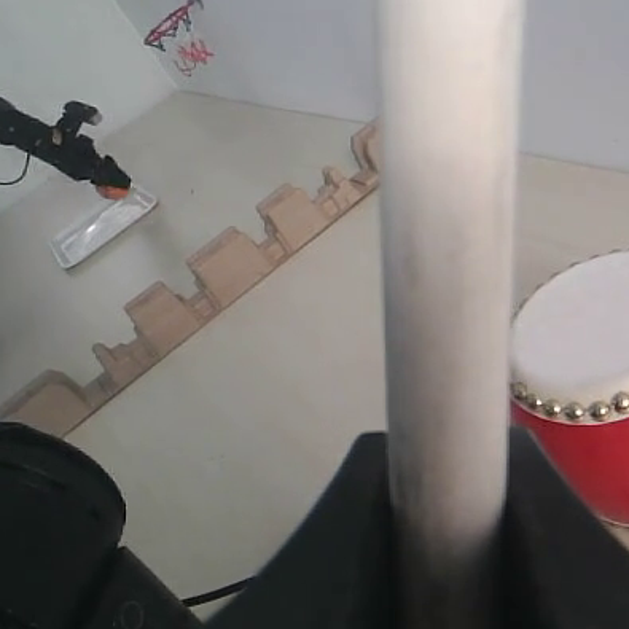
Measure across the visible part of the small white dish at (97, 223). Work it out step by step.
Physical size ≈ 17.6 cm
Edge pixels: (56, 258), (145, 193)
Size in pixels = sqrt((145 - 56)^2 + (258 - 193)^2) = 110 px
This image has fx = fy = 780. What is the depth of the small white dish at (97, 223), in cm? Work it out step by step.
Distance from the camera = focal length * physical size / size in pixels = 780 * 17.6 / 110 = 124.8 cm
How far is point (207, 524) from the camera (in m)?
0.593
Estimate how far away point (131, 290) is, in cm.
104.5
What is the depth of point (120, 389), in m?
0.836
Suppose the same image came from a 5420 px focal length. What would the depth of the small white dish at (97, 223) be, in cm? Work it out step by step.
Distance from the camera = focal length * physical size / size in pixels = 5420 * 17.6 / 110 = 867.2 cm
